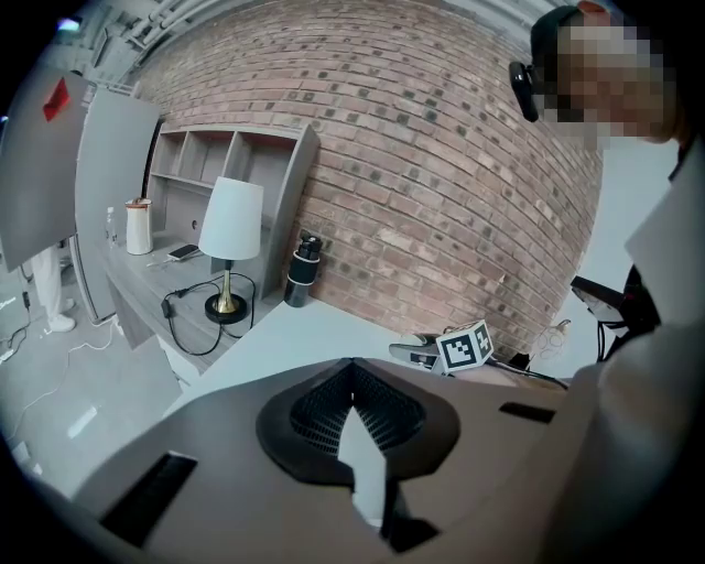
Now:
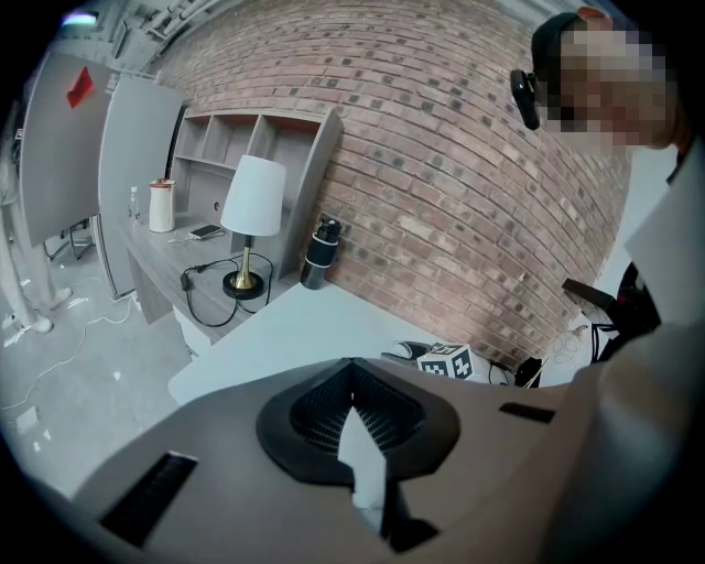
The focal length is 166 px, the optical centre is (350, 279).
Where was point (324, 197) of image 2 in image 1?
[303, 213]
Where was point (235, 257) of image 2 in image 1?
[215, 278]
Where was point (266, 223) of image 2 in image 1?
[245, 245]
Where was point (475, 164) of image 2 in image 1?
[451, 174]
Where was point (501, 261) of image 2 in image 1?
[481, 266]
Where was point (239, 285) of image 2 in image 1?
[222, 310]
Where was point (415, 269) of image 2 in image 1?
[398, 280]
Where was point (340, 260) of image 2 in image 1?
[324, 275]
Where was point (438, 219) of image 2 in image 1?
[417, 230]
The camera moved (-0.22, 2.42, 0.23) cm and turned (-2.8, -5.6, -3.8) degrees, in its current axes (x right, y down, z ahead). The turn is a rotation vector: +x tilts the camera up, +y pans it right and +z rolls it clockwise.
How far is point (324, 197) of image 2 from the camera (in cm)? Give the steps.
In image 1: (303, 213)
Lens distortion: small
Without the rotation = (303, 213) rotated by (2.8, 5.6, 3.8) degrees = (324, 202)
Parallax in y = 202 − 197 = 5 px, too small to triangulate
Estimated depth ≈ 58.1 cm
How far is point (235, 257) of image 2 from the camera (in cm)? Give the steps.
In image 1: (215, 278)
Lens distortion: too large to triangulate
Estimated depth ≈ 59.7 cm
